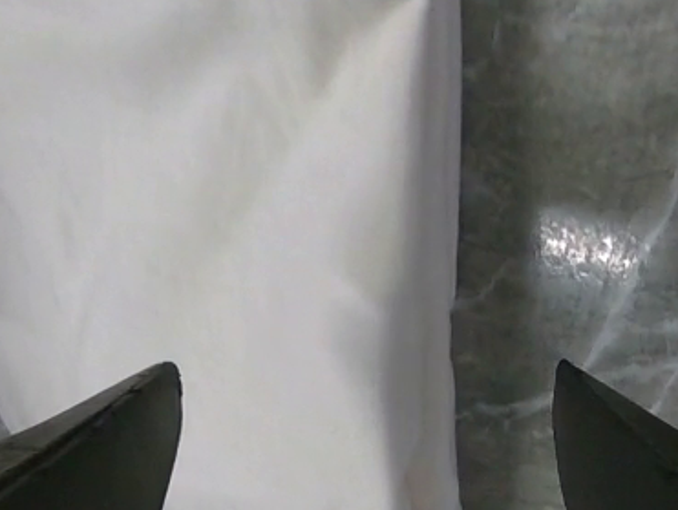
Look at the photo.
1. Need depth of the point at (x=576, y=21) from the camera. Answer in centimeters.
The depth is 15.8 cm.
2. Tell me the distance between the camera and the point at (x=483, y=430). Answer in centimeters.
Maybe 21.2 cm.
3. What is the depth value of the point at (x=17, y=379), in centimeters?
Around 30.5 cm.
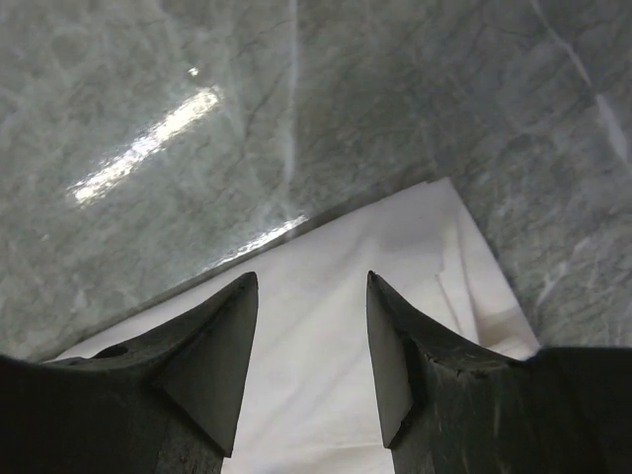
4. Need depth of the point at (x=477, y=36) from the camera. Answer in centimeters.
The depth is 14.4 cm.
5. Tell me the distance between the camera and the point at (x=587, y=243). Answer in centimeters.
Maybe 18.3 cm.
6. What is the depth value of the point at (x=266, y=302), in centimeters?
Around 20.2 cm.
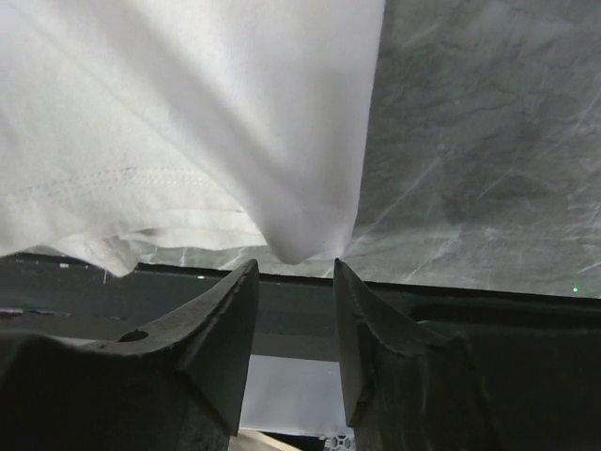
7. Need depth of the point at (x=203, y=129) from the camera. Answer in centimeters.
The depth is 10.6 cm.
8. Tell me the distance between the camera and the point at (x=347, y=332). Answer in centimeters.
Maybe 9.6 cm.
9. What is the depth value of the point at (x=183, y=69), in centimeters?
Around 9.5 cm.
